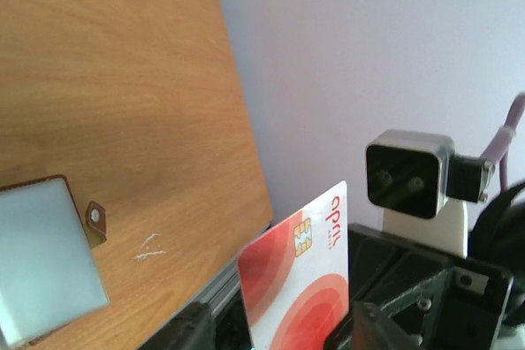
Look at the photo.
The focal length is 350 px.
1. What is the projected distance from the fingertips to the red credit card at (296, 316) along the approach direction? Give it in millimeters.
18 mm.
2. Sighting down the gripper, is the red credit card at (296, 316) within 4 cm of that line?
Yep.
